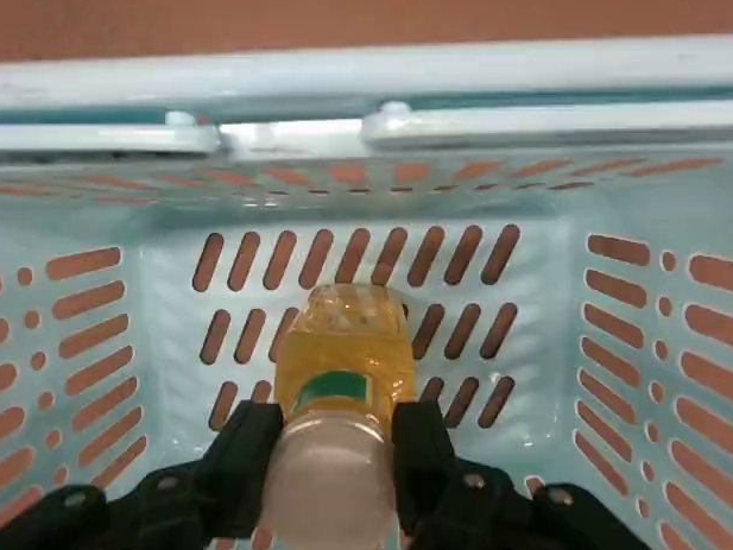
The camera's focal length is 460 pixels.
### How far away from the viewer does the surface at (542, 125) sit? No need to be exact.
4in

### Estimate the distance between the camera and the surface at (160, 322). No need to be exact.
11in

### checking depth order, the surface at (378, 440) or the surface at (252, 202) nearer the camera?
the surface at (378, 440)

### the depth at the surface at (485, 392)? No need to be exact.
11in

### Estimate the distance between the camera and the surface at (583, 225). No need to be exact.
10in

